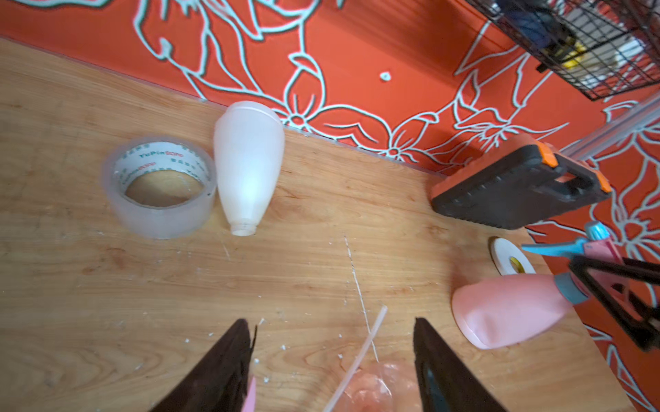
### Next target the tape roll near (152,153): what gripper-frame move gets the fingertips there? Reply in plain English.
19.8 cm left, 1.6 cm up and 18.3 cm forward to reach the tape roll near (152,153).

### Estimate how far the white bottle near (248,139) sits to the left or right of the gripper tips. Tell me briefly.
From here, 9.6 cm left.

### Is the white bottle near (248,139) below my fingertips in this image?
No.

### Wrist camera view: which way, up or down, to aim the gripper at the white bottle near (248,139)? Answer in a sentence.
I'd say up.

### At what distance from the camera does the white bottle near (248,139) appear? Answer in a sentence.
It's roughly 26.0 cm from the lens.

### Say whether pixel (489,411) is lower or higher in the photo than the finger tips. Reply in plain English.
Pixel (489,411) is lower in the photo.

